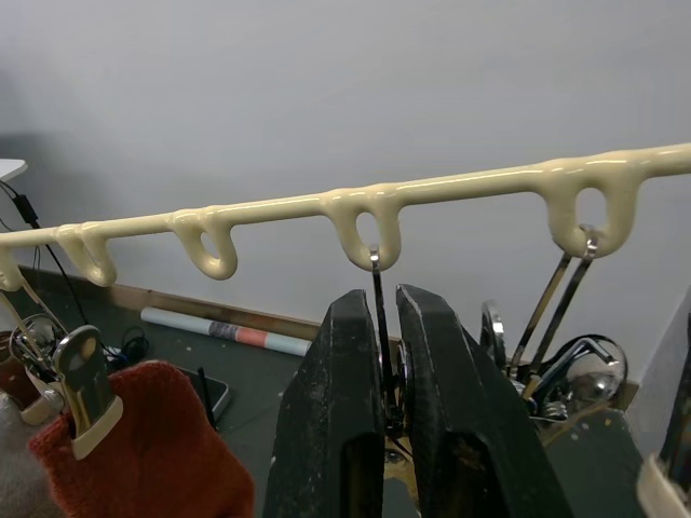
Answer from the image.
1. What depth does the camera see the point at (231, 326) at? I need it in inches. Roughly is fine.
46 in
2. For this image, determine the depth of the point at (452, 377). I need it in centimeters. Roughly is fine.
7 cm
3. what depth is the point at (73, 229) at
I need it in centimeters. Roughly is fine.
13 cm
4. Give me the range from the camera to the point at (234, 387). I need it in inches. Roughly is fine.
41 in
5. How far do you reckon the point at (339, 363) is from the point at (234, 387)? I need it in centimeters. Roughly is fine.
106 cm
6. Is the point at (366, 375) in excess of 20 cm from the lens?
no
